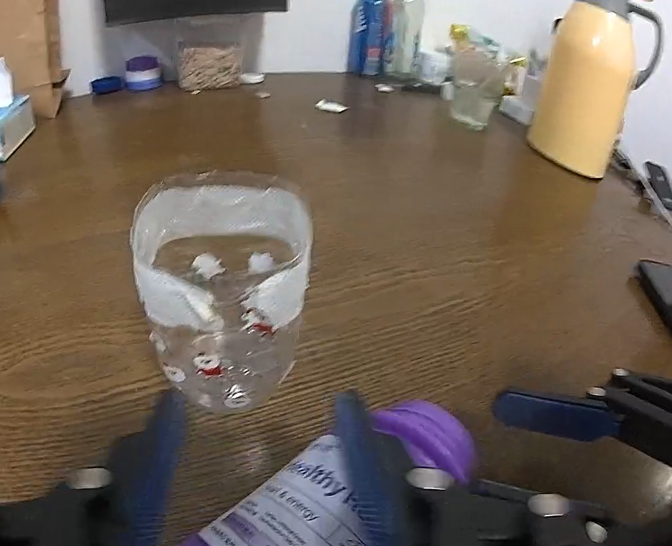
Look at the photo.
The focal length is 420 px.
> What's the 3D distance the spot at pixel 147,29 to the spot at pixel 555,408?
0.698 m
> Along the viewing direction, how far away is the spot at pixel 450,530?
0.064 m
> is the spot at pixel 555,408 further away than 0.11 m from cam
yep
> Say the depth of the spot at pixel 147,29.
0.534 m
> Any idea how far the spot at pixel 166,138 is from the spot at pixel 253,81?
0.254 m
